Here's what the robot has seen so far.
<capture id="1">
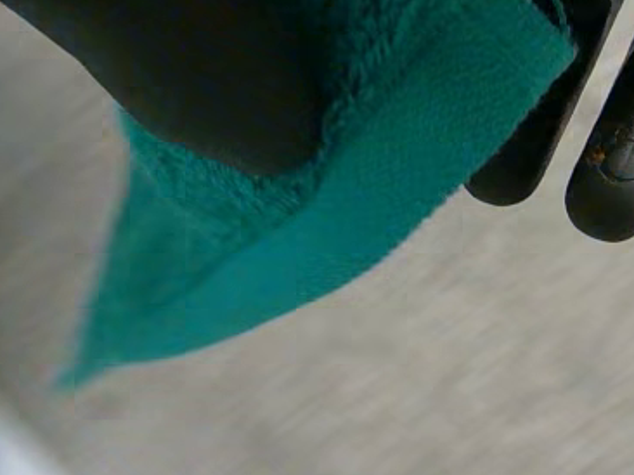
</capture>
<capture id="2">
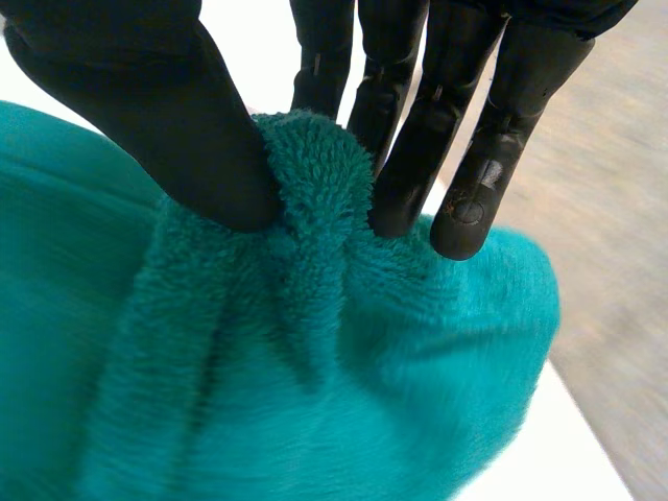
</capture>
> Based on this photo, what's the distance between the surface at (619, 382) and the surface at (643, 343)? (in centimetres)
5.9 centimetres.
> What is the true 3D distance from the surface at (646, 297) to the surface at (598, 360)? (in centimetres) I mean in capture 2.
10.0 centimetres.
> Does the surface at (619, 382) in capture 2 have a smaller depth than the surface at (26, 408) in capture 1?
Yes.
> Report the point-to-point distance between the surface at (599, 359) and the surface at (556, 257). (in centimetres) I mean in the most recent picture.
14.7 centimetres.
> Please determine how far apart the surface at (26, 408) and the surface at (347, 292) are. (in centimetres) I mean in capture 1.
30.4 centimetres.
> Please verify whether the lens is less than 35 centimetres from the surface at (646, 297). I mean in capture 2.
No.
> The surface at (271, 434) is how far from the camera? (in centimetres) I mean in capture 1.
61.3 centimetres.
